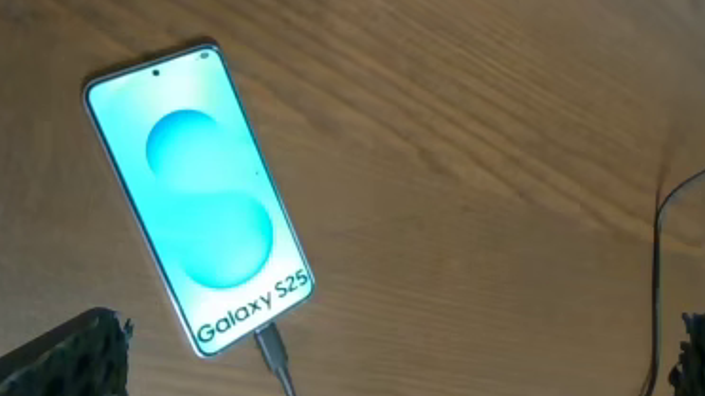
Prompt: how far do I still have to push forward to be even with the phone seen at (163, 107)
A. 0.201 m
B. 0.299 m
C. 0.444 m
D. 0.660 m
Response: A

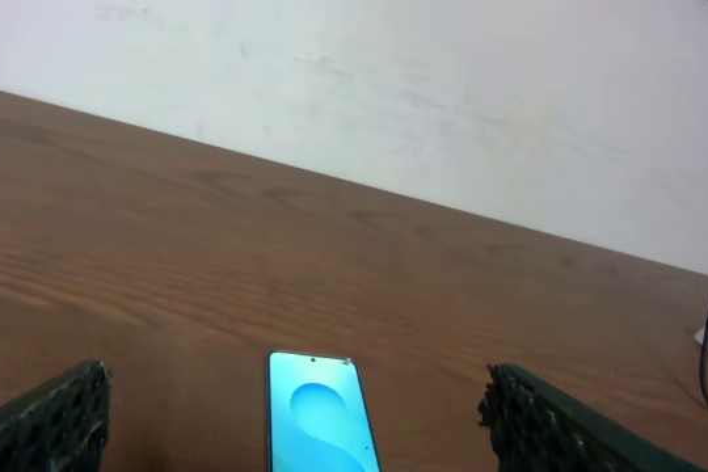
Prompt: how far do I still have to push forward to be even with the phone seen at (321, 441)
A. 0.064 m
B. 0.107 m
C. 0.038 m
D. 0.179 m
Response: B

